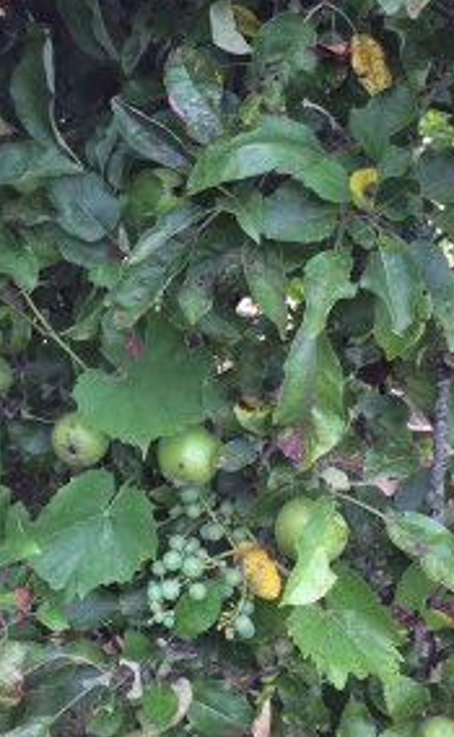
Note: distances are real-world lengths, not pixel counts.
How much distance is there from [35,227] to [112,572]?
37 cm

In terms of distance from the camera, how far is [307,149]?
1.09 meters

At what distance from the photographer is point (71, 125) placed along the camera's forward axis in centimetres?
139

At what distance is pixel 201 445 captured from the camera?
1.21 m

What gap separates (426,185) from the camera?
3.73 ft

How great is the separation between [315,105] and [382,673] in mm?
570

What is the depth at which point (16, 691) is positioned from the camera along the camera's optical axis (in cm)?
116

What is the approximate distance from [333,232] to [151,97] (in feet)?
0.95

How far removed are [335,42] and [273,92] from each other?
0.10 meters

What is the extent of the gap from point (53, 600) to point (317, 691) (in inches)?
11.7

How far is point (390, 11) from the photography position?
0.85 meters

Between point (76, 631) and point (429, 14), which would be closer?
point (429, 14)

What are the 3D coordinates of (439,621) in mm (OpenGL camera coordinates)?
(228, -268, -1296)

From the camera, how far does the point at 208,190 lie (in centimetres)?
115

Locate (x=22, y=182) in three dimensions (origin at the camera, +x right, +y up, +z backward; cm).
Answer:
(-22, 20, -121)

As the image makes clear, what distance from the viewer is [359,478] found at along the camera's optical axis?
1.26 m

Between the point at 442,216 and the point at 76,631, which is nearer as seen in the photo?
the point at 442,216

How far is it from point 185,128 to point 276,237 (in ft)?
0.59

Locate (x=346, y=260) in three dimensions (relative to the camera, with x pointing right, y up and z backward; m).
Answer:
(0.11, 0.10, -1.09)

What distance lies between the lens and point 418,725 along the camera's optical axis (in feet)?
4.28
